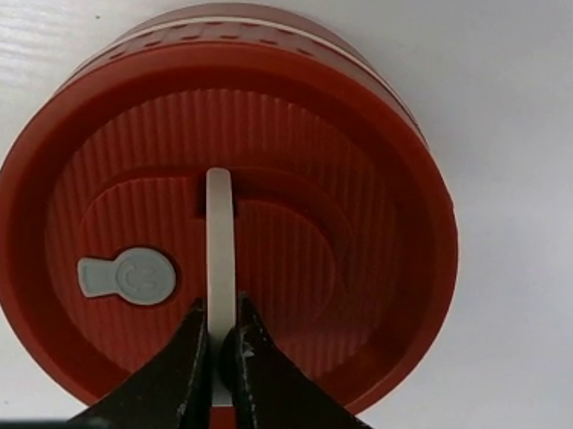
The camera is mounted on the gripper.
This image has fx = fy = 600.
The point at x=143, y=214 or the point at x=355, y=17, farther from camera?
The point at x=355, y=17 is further away.

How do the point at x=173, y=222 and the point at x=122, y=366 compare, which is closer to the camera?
The closer one is the point at x=173, y=222.

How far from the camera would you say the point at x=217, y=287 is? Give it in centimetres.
It's 11.9 centimetres away.

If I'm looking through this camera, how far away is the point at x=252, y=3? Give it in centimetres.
17.5 centimetres, roughly.

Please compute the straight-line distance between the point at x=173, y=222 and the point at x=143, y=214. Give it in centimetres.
I'd say 0.7 centimetres.

